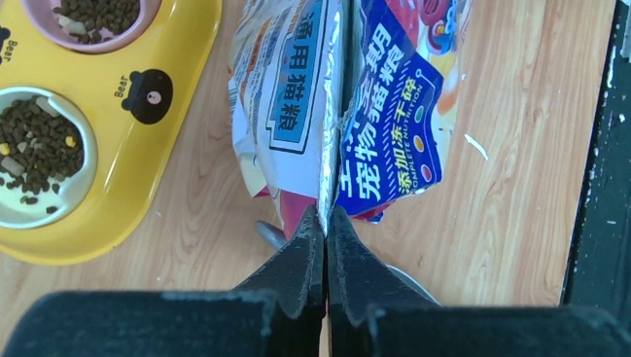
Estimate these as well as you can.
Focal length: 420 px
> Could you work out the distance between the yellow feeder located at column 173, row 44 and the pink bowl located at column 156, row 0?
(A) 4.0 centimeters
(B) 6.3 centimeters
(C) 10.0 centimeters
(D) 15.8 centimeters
A
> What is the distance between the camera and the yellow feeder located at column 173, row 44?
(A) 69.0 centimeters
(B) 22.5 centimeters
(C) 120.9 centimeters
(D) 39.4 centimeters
D
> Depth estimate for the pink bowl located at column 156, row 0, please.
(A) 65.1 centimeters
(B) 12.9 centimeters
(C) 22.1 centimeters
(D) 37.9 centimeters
D
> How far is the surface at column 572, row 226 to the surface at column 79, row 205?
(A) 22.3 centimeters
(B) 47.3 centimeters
B
